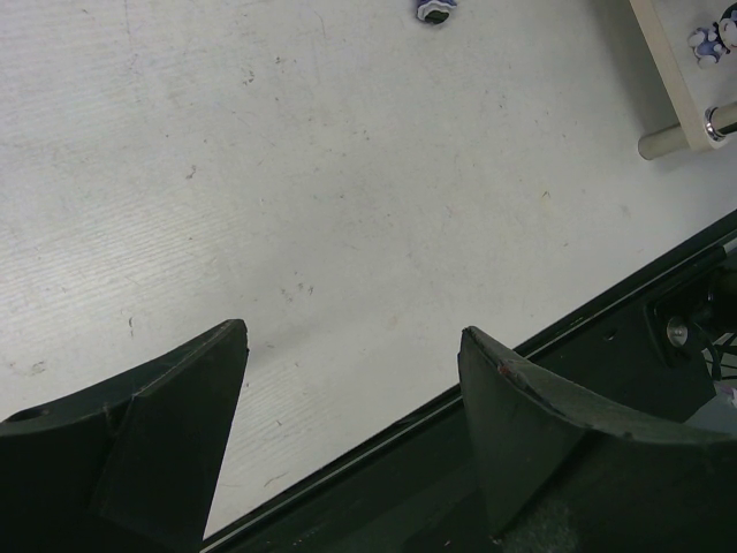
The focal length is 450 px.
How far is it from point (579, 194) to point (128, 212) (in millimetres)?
370

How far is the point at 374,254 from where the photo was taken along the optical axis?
334 mm

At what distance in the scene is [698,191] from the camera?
1.560ft

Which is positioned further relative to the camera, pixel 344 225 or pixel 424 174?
pixel 424 174

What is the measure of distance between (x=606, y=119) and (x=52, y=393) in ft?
1.636

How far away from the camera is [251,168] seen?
1.002ft

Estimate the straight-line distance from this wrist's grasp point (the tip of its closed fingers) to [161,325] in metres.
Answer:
0.177

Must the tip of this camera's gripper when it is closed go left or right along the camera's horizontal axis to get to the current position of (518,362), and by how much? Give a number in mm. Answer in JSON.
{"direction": "right", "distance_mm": 41}

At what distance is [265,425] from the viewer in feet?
0.977

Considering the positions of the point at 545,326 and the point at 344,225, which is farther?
the point at 545,326

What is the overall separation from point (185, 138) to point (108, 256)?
0.291 ft

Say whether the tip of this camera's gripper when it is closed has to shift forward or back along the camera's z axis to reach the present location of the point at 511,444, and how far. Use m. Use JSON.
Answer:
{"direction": "back", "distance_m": 0.055}

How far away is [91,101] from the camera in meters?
0.273

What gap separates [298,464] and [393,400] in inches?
3.15

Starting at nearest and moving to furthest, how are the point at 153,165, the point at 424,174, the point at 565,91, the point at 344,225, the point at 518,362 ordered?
the point at 518,362 → the point at 153,165 → the point at 344,225 → the point at 424,174 → the point at 565,91

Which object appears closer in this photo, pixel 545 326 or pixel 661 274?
pixel 545 326

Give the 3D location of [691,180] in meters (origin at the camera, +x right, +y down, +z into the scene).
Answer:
(0.344, -0.107, 0.473)

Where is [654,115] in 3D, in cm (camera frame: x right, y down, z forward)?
(29.5, -17.0, 45.8)

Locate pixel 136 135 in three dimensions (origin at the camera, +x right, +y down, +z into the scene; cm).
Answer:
(-14.3, -9.1, 28.1)

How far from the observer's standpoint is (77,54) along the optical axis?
272 millimetres

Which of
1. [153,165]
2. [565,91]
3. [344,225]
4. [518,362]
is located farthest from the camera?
[565,91]

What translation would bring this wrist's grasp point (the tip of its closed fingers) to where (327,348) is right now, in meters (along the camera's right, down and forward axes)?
(-0.022, 0.029, 0.167)

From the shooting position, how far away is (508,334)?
14.73 inches

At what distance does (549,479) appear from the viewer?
0.075 m

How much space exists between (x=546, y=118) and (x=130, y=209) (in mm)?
348

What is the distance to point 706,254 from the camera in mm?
470

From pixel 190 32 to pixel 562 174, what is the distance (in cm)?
32.1
